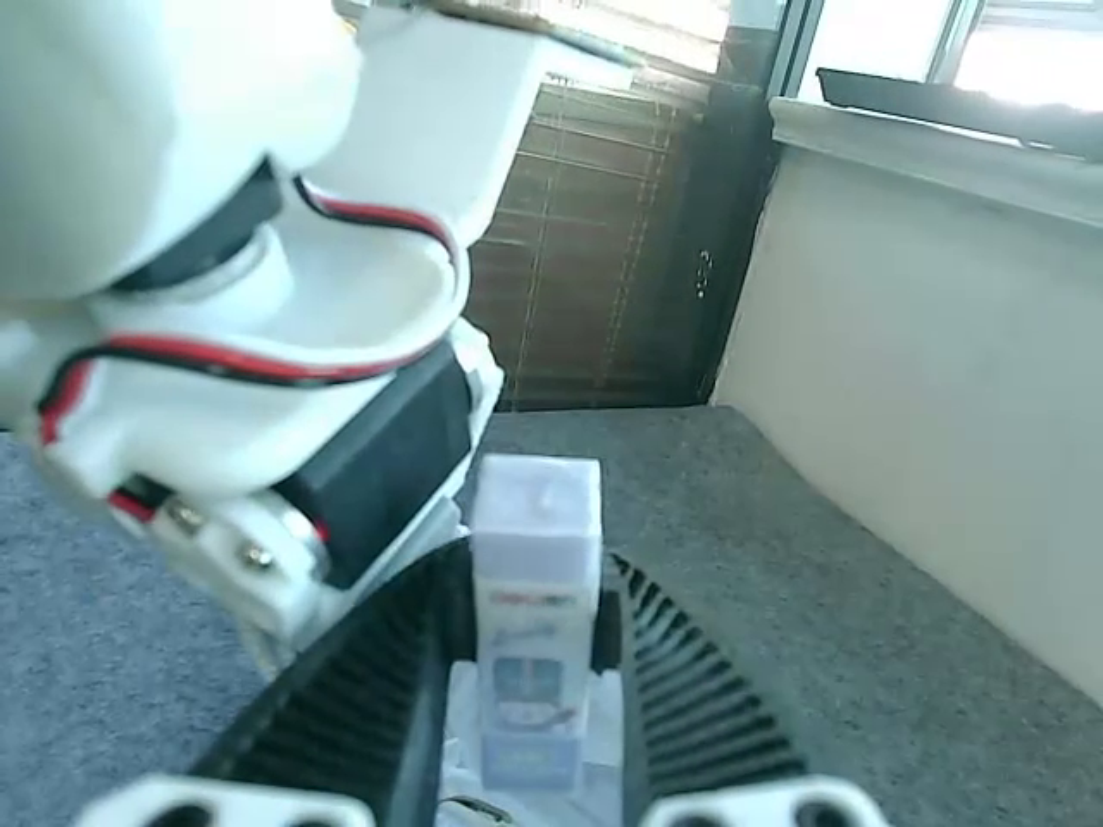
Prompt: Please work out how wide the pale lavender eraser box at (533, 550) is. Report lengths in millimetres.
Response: 17 mm

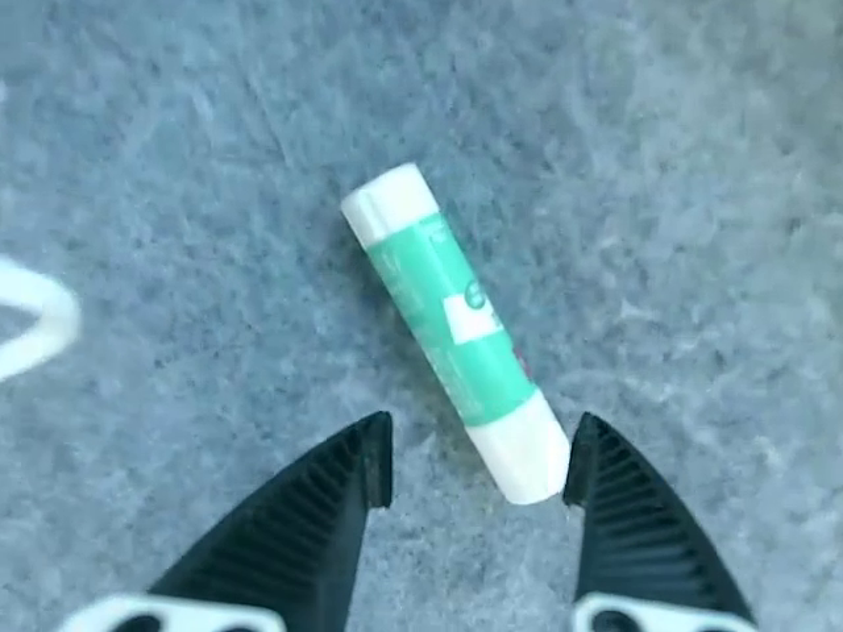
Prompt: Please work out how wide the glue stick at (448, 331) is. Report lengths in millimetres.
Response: 18 mm

